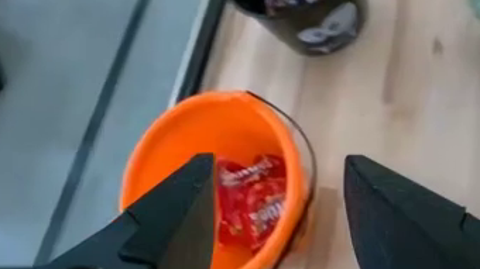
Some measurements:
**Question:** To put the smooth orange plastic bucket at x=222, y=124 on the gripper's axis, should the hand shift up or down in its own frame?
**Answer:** Down.

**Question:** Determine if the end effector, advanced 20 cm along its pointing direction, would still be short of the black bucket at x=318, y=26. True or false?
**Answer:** True.

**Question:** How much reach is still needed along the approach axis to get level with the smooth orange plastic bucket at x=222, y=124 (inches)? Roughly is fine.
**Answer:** 12 in.

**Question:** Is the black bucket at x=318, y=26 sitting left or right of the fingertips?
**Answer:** Right.

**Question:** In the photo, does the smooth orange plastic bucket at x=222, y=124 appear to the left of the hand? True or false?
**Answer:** True.

